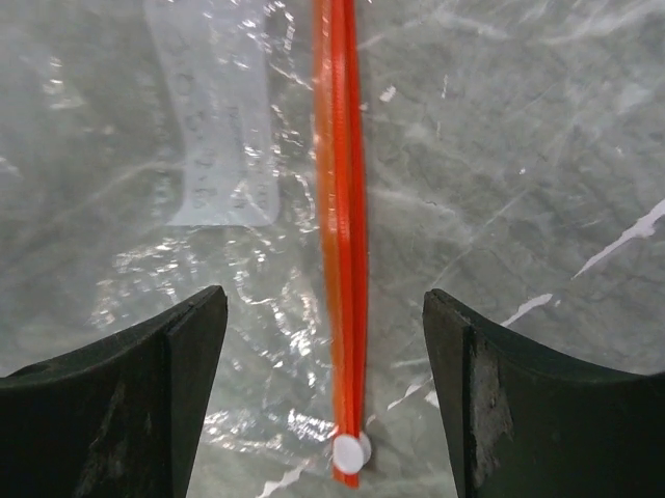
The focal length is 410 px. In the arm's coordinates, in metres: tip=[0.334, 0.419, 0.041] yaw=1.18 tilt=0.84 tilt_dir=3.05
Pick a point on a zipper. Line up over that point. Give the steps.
Zipper: at (340, 209)
Going straight down, the gripper lands at: (349, 282)
Gap right in the image ≈ -0.003 m
Gap up in the image ≈ 0.030 m
Image right, in the arm's axes = (cos(yaw), sin(yaw)) = (cos(1.18), sin(1.18)) = (0.381, 0.925)
Image up, in the arm's axes = (-sin(yaw), cos(yaw)) = (-0.925, 0.381)
Move = gap right * image right + gap up * image up = -0.003 * (0.381, 0.925) + 0.030 * (-0.925, 0.381) = (-0.029, 0.009) m
Target = tip + move = (0.334, 0.419) + (-0.029, 0.009) = (0.305, 0.428) m
Distance to move = sqrt((-0.029)^2 + 0.009^2) = 0.030 m
Already lined up (within 0.02 m)? 0.030 >= 0.02, so no
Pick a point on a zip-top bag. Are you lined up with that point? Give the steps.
Zip-top bag: at (207, 259)
Going straight down, the gripper lands at: (349, 282)
Gap right in the image ≈ -0.074 m
Gap up in the image ≈ 0.005 m
Image right, in the arm's axes = (cos(yaw), sin(yaw)) = (cos(1.18), sin(1.18)) = (0.381, 0.925)
Image up, in the arm's axes = (-sin(yaw), cos(yaw)) = (-0.925, 0.381)
Move = gap right * image right + gap up * image up = -0.074 * (0.381, 0.925) + 0.005 * (-0.925, 0.381) = (-0.033, -0.067) m
Target = tip + move = (0.334, 0.419) + (-0.033, -0.067) = (0.301, 0.352) m
Distance to move = sqrt((-0.033)^2 + (-0.067)^2) = 0.075 m
Lined up (within 0.02 m)? 0.075 >= 0.02, so no
